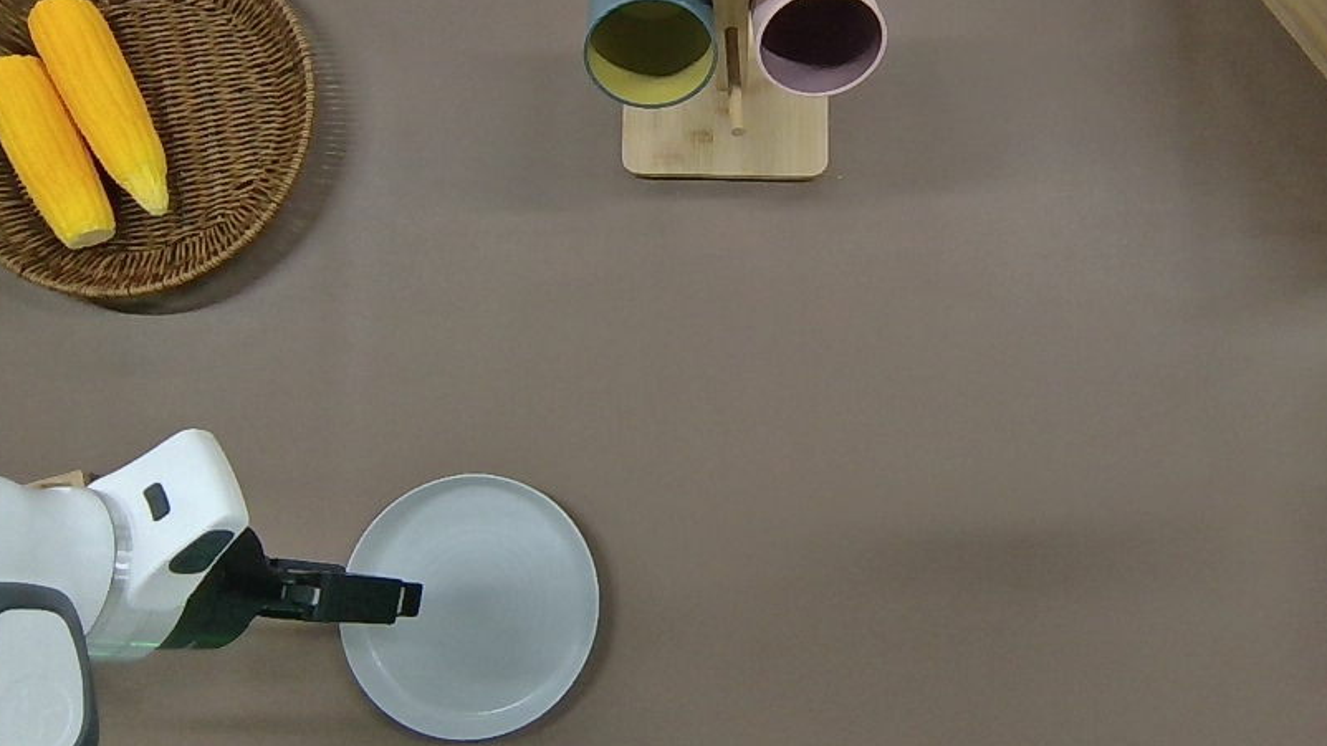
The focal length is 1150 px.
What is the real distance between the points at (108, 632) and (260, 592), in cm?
8.9
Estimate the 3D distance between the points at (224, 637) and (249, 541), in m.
0.053
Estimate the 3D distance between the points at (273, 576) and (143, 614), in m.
0.085
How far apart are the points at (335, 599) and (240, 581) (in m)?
0.052
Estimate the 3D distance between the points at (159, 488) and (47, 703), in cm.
12.6
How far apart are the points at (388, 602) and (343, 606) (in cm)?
3.3
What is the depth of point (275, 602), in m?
0.665
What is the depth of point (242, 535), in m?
0.660
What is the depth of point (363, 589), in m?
0.679
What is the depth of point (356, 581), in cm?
67.6
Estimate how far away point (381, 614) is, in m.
0.689
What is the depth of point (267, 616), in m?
0.684
